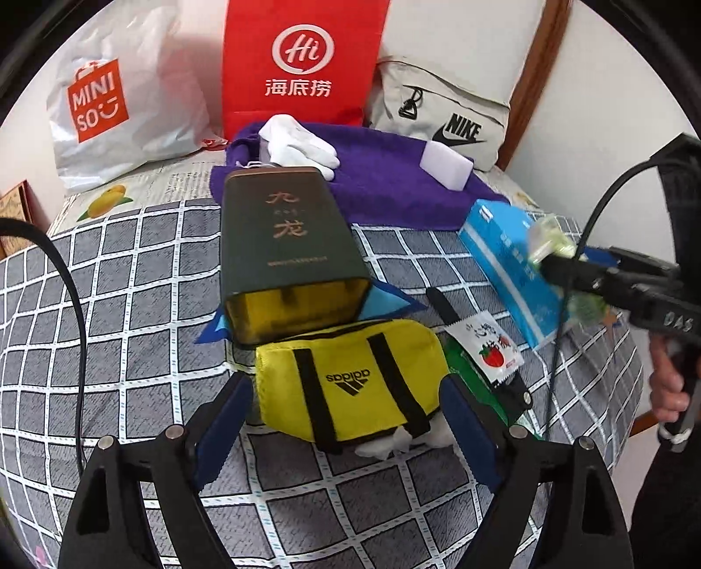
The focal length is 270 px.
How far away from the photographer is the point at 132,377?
0.131 metres

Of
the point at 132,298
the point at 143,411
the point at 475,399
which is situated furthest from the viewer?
the point at 132,298

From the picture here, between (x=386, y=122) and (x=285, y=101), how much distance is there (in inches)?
6.87

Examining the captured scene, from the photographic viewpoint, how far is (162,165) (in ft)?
0.903

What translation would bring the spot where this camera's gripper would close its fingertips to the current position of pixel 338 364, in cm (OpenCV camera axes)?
(-0.4, -0.1, 2.0)

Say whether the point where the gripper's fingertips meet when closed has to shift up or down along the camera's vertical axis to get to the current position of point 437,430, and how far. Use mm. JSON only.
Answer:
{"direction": "down", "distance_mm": 37}

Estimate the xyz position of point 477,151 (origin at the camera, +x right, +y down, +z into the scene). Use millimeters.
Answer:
(266, -309, 433)

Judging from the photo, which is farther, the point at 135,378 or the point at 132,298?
the point at 132,298

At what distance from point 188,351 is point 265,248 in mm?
85

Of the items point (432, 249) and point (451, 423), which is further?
point (432, 249)

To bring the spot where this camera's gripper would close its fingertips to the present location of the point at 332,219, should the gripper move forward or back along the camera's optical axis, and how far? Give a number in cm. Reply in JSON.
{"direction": "forward", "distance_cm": 2.9}

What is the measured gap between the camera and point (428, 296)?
222mm

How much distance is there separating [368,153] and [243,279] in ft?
1.111

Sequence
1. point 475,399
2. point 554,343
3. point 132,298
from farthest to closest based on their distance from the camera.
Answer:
point 554,343 > point 132,298 > point 475,399

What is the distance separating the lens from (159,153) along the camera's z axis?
254 mm

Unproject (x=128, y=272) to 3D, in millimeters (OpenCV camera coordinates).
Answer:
(-182, -27, 169)

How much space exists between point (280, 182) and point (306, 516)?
211 millimetres

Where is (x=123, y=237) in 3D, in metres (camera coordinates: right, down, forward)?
(-0.202, -0.061, 0.177)

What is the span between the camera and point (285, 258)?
0.133 meters

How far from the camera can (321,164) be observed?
0.279m

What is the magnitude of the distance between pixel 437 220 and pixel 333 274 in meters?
0.187

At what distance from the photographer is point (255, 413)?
14.0cm

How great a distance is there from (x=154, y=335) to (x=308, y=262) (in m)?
0.122

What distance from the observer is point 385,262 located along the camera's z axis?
231mm

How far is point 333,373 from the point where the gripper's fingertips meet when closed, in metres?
0.017

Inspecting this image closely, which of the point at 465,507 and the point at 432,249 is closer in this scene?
the point at 465,507

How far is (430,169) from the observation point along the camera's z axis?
0.362 metres
